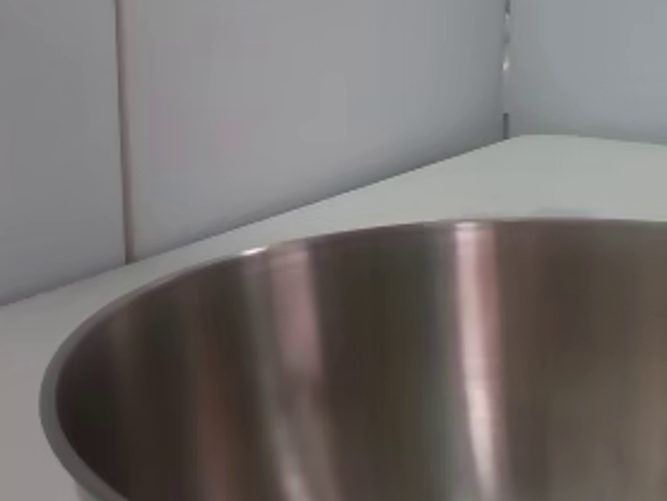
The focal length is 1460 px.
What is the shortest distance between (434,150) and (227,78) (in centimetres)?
22.2

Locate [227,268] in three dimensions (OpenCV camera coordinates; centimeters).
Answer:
(-2.6, 0.4, 36.5)

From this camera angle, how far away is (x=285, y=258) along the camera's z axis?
37.8cm

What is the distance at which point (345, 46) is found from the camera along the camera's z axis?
834 millimetres

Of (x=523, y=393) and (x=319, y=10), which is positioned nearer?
(x=523, y=393)

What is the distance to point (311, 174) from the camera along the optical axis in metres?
0.825

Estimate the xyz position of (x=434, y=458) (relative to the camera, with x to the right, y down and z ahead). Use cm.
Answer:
(2.7, 5.6, 39.6)

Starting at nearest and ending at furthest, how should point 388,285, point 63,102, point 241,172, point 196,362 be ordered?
point 196,362, point 388,285, point 63,102, point 241,172

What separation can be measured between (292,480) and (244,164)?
1.351ft

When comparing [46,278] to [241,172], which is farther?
[241,172]

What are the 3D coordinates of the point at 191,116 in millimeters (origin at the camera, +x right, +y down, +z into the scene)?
(-71, -67, 729)

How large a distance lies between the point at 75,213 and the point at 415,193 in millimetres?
230

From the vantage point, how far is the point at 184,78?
722mm

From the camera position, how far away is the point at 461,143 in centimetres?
96.4

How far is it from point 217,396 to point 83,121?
33.6cm

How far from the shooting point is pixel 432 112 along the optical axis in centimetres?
92.5

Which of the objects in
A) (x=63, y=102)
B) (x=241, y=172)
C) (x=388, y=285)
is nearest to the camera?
(x=388, y=285)

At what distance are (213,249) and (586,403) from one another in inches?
14.08

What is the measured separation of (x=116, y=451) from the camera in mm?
314

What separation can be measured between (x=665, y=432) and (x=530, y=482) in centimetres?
3.8

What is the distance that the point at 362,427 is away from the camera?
1.270 feet

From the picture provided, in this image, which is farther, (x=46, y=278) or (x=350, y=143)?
(x=350, y=143)

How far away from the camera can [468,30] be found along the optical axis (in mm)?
949
